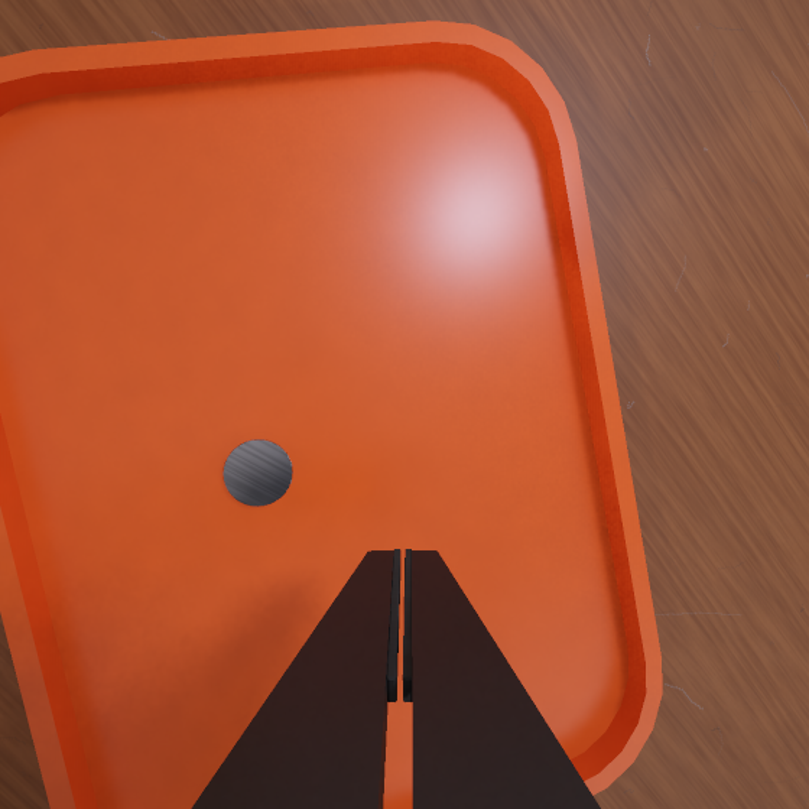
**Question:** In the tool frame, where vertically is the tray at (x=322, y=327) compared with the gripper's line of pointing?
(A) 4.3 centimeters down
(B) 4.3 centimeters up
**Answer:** B

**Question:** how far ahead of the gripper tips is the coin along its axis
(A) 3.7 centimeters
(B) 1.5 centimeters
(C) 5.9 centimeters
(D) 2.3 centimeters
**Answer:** C

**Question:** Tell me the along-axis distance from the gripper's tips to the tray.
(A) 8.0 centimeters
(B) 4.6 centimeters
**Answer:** A

